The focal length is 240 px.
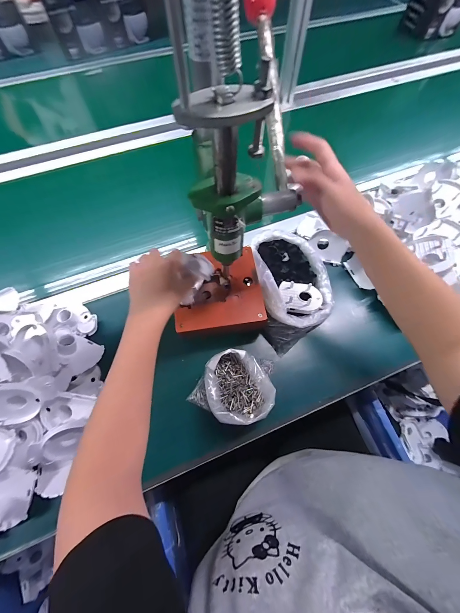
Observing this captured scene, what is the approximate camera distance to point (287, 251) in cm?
50.1

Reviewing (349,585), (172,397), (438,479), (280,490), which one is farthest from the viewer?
(172,397)

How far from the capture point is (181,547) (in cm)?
48.5

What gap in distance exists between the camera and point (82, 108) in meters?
1.229

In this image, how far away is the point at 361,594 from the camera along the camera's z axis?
0.190 m

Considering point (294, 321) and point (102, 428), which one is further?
point (294, 321)

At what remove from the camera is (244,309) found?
404 mm

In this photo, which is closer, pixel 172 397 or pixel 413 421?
pixel 172 397

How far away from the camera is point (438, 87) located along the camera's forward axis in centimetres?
93.1

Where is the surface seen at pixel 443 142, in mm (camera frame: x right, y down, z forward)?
(827, -636, 921)

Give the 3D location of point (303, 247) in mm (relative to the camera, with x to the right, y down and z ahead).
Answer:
(150, -119, 483)

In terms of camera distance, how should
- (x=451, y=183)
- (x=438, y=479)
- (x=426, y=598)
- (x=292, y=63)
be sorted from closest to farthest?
(x=426, y=598)
(x=438, y=479)
(x=451, y=183)
(x=292, y=63)

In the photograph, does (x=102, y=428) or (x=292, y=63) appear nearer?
(x=102, y=428)

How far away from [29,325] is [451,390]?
59.4cm

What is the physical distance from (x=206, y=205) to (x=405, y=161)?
1.290 meters

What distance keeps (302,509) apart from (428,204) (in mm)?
575

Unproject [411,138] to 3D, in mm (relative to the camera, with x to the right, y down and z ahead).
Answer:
(781, -722, 1027)

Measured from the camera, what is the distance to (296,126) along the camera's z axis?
1193mm

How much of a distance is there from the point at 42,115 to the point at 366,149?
1599mm

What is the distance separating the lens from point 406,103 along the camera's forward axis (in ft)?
3.212

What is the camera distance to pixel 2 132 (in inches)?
45.19

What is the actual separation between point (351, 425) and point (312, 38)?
187.1 centimetres

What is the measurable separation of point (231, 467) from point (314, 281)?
1.764ft
